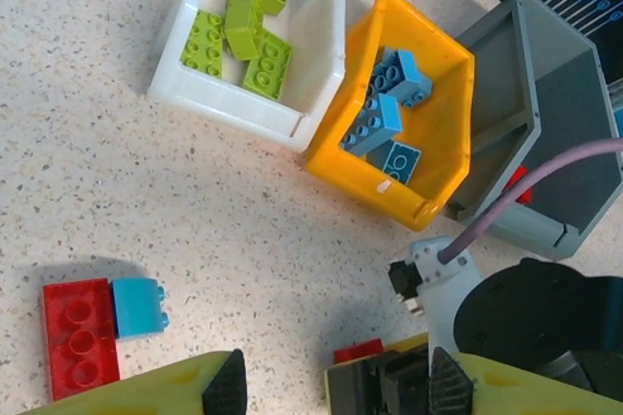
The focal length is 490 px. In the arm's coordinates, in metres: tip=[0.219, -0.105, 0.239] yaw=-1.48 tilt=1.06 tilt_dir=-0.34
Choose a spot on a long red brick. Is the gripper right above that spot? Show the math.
Long red brick: at (78, 334)
Spot straight below the gripper: (88, 406)
Gap right in the picture ≈ -0.016 m
Gap up in the picture ≈ 0.034 m
Picture right, in the arm's axes = (cos(yaw), sin(yaw)) = (cos(-1.48), sin(-1.48)) = (0.091, -0.996)
Picture up, in the arm's axes = (-sin(yaw), cos(yaw)) = (0.996, 0.091)
Move = gap right * picture right + gap up * picture up = -0.016 * (0.091, -0.996) + 0.034 * (0.996, 0.091) = (0.032, 0.019) m
New position = tip + move = (0.219, -0.105) + (0.032, 0.019) = (0.251, -0.086) m
Distance to move = sqrt(0.032^2 + 0.019^2) = 0.037 m
Lined up (within 0.02 m)? 0.037 >= 0.02, so no
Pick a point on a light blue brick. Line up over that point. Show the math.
Light blue brick: at (138, 308)
Spot straight below the gripper: (88, 406)
Gap right in the picture ≈ 0.010 m
Gap up in the picture ≈ 0.049 m
Picture right, in the arm's axes = (cos(yaw), sin(yaw)) = (cos(-1.48), sin(-1.48)) = (0.091, -0.996)
Picture up, in the arm's axes = (-sin(yaw), cos(yaw)) = (0.996, 0.091)
Move = gap right * picture right + gap up * picture up = 0.010 * (0.091, -0.996) + 0.049 * (0.996, 0.091) = (0.050, -0.006) m
New position = tip + move = (0.219, -0.105) + (0.050, -0.006) = (0.269, -0.111) m
Distance to move = sqrt(0.050^2 + (-0.006)^2) = 0.050 m
Lined up to begin with (within 0.02 m)? 0.050 >= 0.02, so no
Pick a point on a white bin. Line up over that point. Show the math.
White bin: at (182, 72)
Spot straight below the gripper: (88, 406)
Gap right in the picture ≈ 0.007 m
Gap up in the picture ≈ 0.198 m
Picture right, in the arm's axes = (cos(yaw), sin(yaw)) = (cos(-1.48), sin(-1.48)) = (0.091, -0.996)
Picture up, in the arm's axes = (-sin(yaw), cos(yaw)) = (0.996, 0.091)
Move = gap right * picture right + gap up * picture up = 0.007 * (0.091, -0.996) + 0.198 * (0.996, 0.091) = (0.198, 0.011) m
New position = tip + move = (0.219, -0.105) + (0.198, 0.011) = (0.417, -0.094) m
Distance to move = sqrt(0.198^2 + 0.011^2) = 0.198 m
Lined up to begin with (within 0.02 m)? 0.198 >= 0.02, so no
